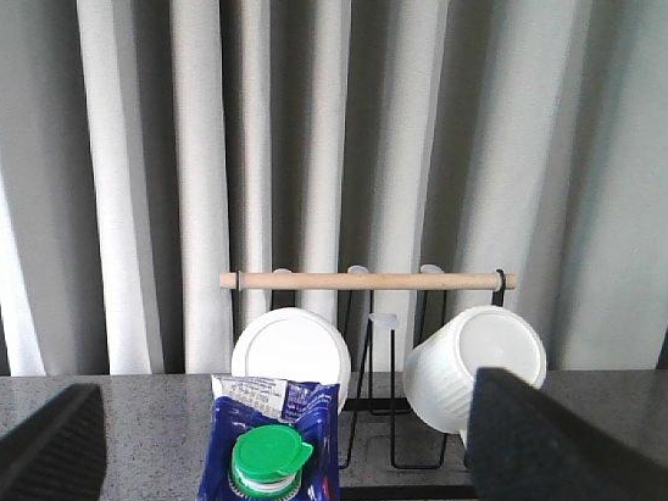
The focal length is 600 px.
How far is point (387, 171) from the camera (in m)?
0.605
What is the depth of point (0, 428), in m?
0.583
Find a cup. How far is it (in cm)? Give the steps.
Position in the image: (486, 335)
Edges: (416, 412), (529, 327)
Span in pixels = √((529 - 416)² + (412 - 327)²) = 141 px
Actual span ≈ 11.5 cm
Distance = focal length × actual span / span in pixels = 600 × 11.5 / 141 = 48.9 cm
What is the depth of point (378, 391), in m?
0.650
